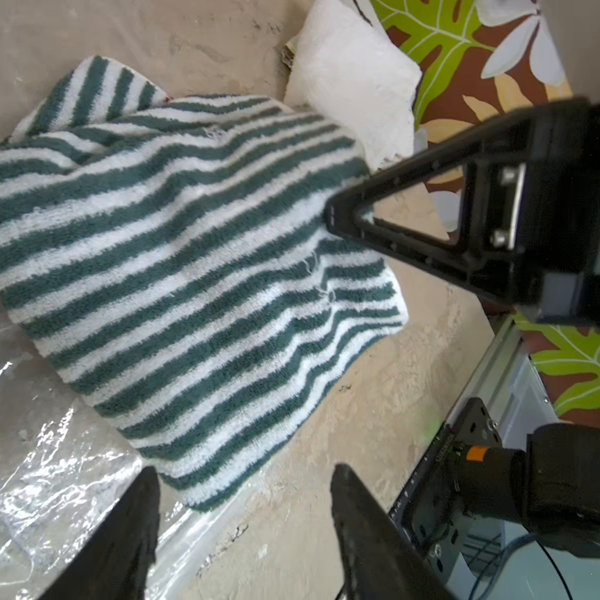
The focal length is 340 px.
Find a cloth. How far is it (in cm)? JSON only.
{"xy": [355, 78], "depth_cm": 37.7}
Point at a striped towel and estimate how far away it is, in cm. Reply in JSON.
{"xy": [175, 280], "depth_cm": 16.4}
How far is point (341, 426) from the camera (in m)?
0.307
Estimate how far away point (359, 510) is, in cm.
7.5
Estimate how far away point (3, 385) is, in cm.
18.5
